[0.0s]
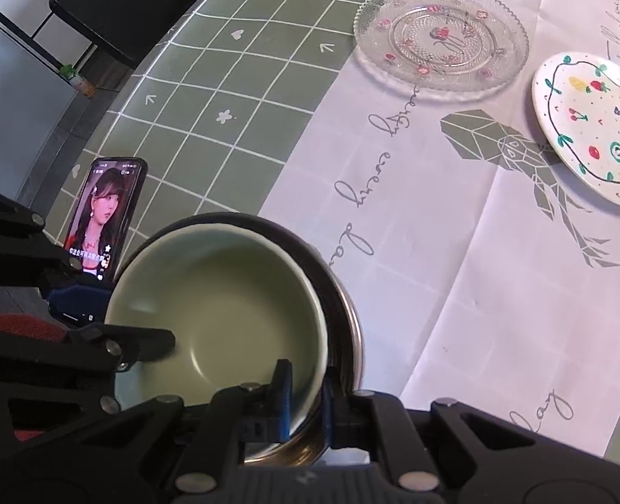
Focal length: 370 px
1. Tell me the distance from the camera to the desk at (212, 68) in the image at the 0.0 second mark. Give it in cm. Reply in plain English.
Looks like 32.8 centimeters.
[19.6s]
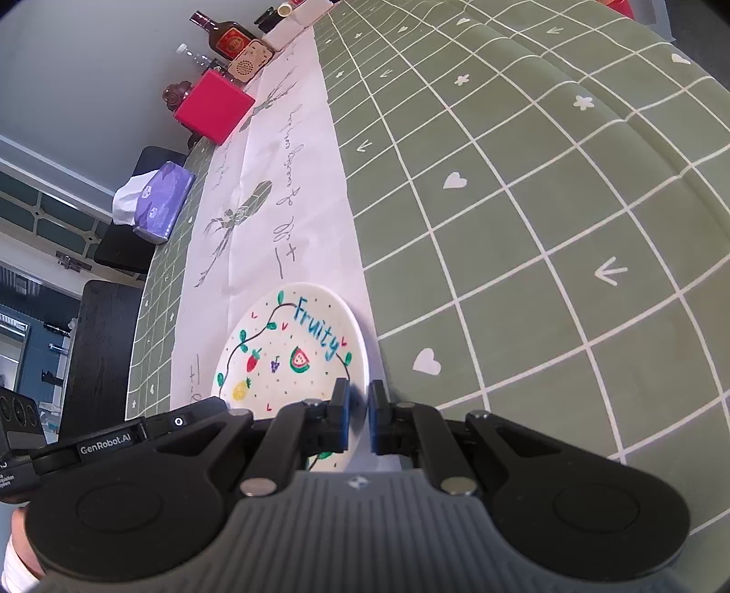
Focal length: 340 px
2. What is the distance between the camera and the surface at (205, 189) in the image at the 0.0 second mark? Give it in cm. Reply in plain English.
Around 29.2 centimeters.
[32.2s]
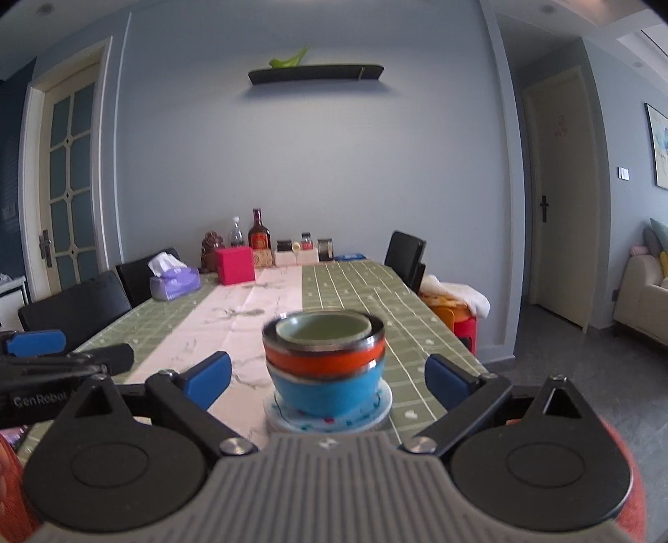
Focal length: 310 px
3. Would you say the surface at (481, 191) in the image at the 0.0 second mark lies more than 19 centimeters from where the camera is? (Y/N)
Y
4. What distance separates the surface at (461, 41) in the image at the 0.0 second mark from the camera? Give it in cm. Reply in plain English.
It's 27.8 centimeters away.
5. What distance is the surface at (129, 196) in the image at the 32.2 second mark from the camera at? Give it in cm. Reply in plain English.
Roughly 132.7 centimeters.
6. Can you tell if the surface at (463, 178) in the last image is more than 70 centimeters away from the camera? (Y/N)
Y
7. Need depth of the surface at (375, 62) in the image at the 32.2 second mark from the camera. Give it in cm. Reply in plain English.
I'd estimate 124.8 centimeters.
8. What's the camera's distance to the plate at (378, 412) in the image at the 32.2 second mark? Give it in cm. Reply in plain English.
Depth: 31.2 centimeters.
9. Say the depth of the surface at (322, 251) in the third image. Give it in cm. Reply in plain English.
Estimated at 138.4 centimeters.
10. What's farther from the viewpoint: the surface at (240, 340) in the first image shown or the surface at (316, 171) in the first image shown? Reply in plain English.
The surface at (316, 171) in the first image shown, I'd say.
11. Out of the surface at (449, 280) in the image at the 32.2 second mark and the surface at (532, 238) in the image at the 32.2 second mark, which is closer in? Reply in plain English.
The surface at (449, 280) in the image at the 32.2 second mark is nearer.
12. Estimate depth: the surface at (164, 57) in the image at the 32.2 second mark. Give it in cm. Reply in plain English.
Depth: 116.0 centimeters.
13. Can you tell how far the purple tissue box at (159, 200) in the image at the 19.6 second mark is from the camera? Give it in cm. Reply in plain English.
Maybe 57.0 centimeters.
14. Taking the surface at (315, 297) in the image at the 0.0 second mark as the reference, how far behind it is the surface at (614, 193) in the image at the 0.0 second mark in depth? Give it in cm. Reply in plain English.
Looks like 7.3 centimeters.
